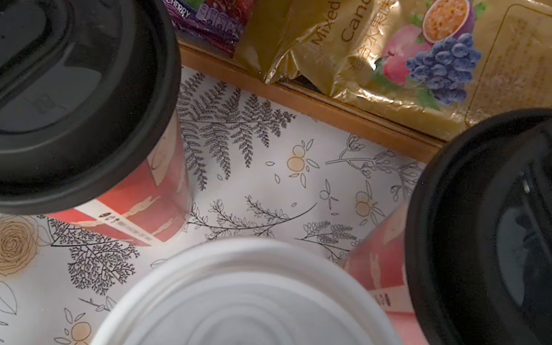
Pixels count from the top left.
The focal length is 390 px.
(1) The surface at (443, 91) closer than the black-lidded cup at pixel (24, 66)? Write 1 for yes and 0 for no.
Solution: 0
